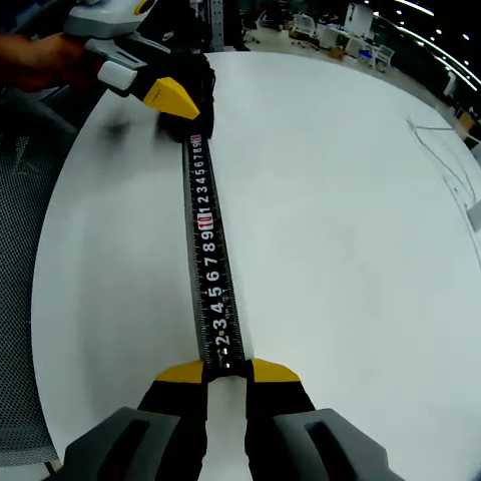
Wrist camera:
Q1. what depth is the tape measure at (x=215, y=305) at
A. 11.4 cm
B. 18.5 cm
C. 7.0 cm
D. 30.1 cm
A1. A.

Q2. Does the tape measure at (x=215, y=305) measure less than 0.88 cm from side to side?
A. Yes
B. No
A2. B.

